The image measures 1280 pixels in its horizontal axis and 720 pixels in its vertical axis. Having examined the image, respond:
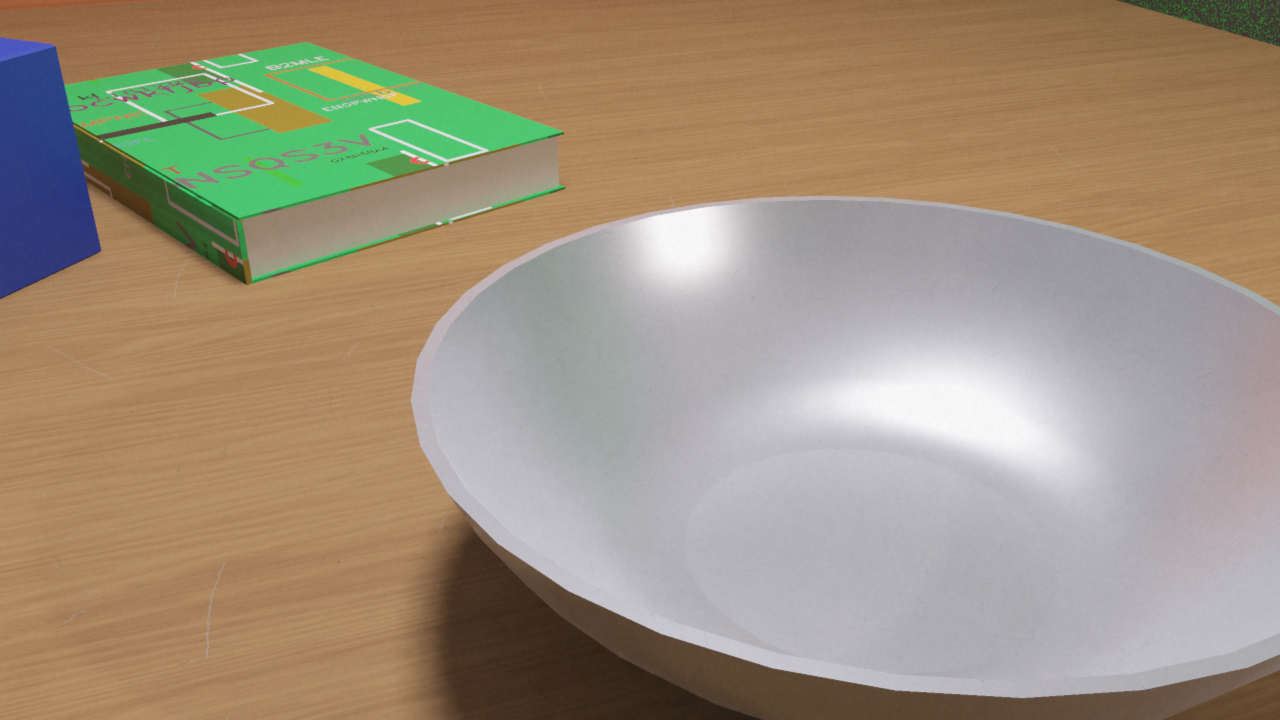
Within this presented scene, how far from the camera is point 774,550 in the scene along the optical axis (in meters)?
0.253

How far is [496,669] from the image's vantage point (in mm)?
227

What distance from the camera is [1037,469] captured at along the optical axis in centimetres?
27.7

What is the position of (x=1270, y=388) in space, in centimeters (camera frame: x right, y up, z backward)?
(13.0, -0.6, -24.8)

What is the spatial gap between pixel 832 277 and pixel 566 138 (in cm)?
23.2

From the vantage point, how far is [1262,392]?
9.81 inches

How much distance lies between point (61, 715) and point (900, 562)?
0.163 m

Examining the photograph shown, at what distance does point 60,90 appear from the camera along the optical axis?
0.376m

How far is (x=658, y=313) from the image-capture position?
11.77 inches

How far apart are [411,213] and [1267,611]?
29.8 cm

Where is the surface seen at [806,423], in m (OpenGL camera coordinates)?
(0.041, -0.016, -0.297)

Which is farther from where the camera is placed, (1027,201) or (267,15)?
(267,15)

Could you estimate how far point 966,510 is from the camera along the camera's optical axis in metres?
0.266

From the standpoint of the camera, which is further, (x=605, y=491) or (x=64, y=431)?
(x=64, y=431)

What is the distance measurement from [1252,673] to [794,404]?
14.6cm

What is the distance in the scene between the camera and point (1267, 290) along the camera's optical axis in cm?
38.0

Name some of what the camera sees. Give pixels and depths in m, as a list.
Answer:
- bowl [876, 458]: 0.285 m

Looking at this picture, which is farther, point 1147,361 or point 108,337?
point 108,337
